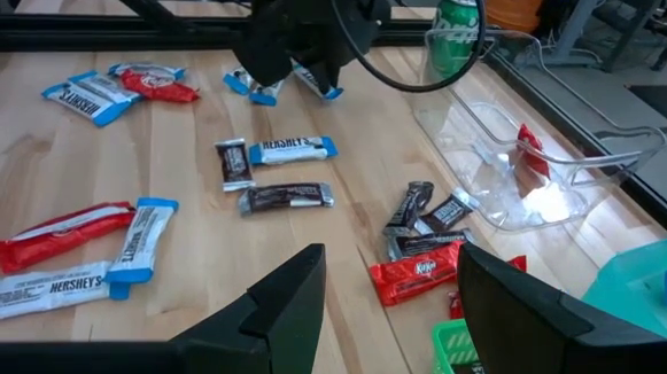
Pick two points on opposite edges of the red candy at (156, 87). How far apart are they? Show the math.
Physical span ≈ 9.1 cm
Edge pixels: (121, 80), (197, 96)
Span in pixels = √((197 - 121)² + (96 - 80)²) = 78 px
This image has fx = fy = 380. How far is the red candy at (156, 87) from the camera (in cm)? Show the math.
Depth = focal length × physical span / span in pixels = 380 × 9.1 / 78 = 44.3 cm
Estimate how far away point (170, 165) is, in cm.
38.3
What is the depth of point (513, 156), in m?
0.486
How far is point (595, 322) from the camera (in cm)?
6.4
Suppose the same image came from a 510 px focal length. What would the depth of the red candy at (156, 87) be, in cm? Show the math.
Depth = focal length × physical span / span in pixels = 510 × 9.1 / 78 = 59.5 cm
